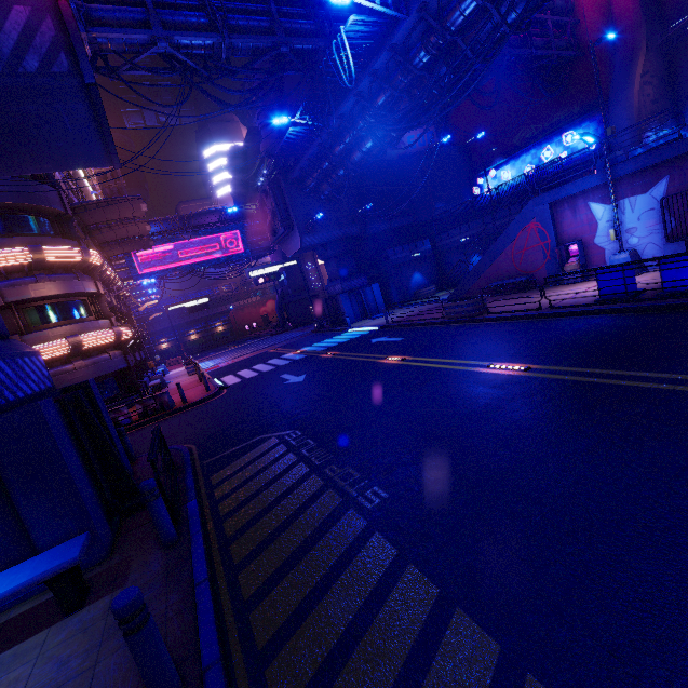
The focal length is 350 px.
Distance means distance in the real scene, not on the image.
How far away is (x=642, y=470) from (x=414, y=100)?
18.1 metres

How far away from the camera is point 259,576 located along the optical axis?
4439 mm

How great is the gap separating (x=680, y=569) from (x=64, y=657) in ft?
20.7

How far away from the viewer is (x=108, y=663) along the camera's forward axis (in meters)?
3.59

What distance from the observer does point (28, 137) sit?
6.52 metres

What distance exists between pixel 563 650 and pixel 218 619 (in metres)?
3.49

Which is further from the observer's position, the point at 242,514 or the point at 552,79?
the point at 552,79

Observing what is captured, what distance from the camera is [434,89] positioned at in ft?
52.5

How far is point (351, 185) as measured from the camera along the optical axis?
30005 mm

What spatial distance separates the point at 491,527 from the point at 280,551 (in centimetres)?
281

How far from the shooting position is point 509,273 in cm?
2071

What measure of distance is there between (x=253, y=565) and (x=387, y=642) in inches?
87.6

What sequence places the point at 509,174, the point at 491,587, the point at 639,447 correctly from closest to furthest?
the point at 491,587, the point at 639,447, the point at 509,174

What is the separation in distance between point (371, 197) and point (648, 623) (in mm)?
32109

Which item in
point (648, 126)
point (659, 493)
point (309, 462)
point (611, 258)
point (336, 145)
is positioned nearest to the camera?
point (659, 493)

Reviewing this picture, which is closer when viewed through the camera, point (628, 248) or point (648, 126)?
point (628, 248)

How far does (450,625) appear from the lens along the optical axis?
124 inches

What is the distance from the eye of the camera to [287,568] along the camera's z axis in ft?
14.5

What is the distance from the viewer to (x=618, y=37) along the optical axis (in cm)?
2429

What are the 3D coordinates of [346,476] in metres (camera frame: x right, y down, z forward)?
(0.04, 2.37, 6.18)

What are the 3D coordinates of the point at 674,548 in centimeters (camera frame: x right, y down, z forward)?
(309, 191, 324)

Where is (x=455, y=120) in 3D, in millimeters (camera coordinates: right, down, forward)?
(11397, -22950, 35525)

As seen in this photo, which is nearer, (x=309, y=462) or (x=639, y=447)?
(x=639, y=447)
